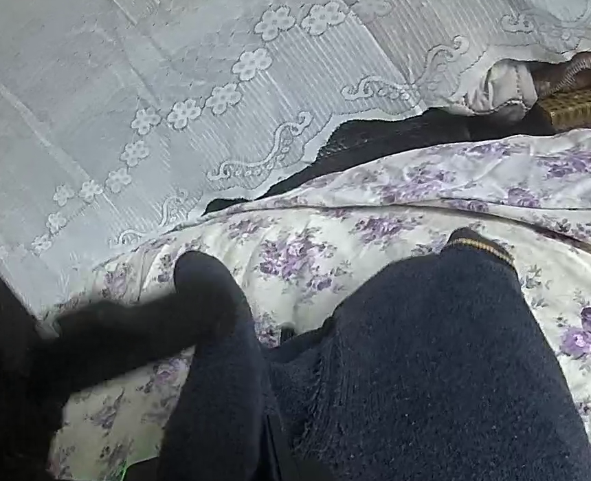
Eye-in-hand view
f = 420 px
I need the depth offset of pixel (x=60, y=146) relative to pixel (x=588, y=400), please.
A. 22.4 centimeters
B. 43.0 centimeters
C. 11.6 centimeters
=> B
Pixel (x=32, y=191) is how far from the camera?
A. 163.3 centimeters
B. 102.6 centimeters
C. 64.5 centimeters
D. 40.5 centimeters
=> C
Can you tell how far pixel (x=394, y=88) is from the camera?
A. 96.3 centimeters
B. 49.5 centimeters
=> B
